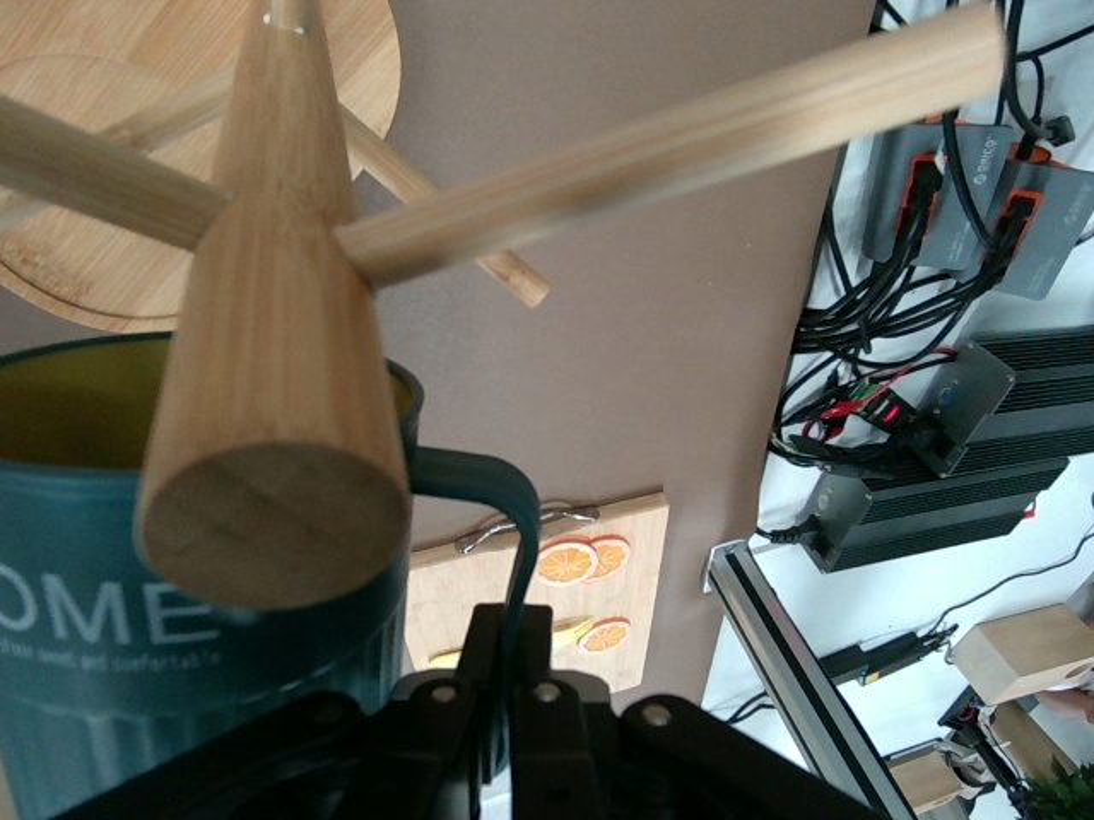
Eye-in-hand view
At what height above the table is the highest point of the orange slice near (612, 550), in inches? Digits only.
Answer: 0.9
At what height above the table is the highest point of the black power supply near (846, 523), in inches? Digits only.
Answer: 2.2
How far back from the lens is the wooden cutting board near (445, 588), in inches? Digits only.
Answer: 21.3
